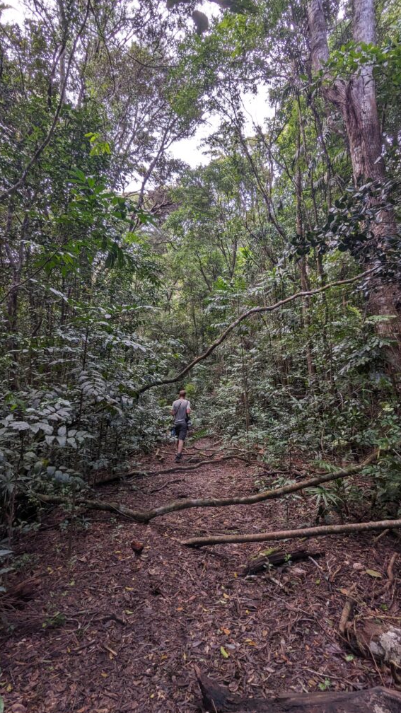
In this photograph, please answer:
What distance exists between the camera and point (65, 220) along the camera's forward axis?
310 centimetres

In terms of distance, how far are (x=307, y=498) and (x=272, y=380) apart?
4131 mm

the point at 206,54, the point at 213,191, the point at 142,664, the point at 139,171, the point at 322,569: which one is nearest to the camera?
the point at 142,664

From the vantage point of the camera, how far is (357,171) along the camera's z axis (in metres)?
5.05

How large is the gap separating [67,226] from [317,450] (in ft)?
17.5

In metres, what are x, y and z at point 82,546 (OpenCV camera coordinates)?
(-1.24, 2.00, 3.06)

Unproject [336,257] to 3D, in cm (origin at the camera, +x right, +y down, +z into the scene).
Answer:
(247, -180, 528)

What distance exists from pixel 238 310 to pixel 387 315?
442cm

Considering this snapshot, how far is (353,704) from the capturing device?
1.51 m

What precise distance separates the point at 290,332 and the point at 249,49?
7626mm

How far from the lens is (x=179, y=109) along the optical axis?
30.0 ft

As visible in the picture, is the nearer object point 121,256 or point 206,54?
point 121,256

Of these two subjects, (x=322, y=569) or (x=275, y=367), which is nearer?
(x=322, y=569)

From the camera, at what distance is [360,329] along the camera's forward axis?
4413 mm

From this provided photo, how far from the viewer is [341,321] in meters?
4.71

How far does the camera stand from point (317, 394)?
19.3 feet

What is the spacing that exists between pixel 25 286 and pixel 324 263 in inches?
202

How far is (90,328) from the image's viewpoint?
3.58m

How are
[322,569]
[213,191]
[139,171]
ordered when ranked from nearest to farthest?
1. [322,569]
2. [139,171]
3. [213,191]

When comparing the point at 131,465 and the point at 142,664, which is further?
the point at 131,465

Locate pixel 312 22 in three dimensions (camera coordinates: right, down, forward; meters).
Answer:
(2.48, -7.40, 6.51)

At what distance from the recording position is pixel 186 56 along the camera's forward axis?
7.78 metres

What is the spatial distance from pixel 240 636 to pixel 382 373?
3.54m
